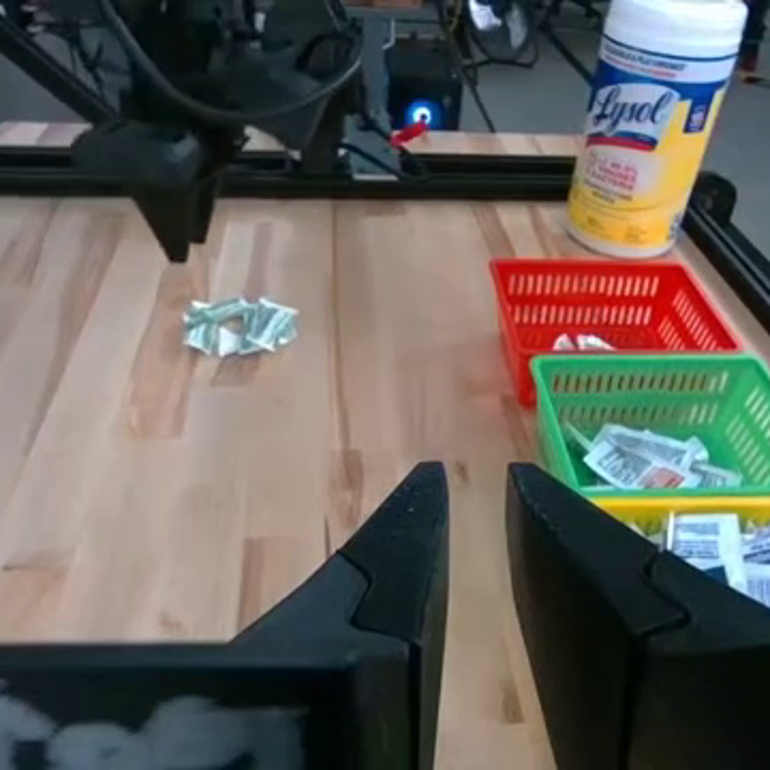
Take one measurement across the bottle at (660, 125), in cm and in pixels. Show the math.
Actual size ≈ 10.1 cm
Opposite edges: (588, 110), (708, 135)
Size in pixels = sqrt((708 - 588)^2 + (135 - 110)^2) = 123 px
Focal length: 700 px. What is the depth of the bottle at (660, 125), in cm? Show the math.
Distance from the camera = focal length * actual size / size in pixels = 700 * 10.1 / 123 = 57.5 cm
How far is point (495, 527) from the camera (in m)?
0.40
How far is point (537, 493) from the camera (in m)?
0.09
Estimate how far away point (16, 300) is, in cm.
52.6
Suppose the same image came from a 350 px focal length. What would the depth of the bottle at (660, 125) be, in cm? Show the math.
Distance from the camera = focal length * actual size / size in pixels = 350 * 10.1 / 123 = 28.7 cm
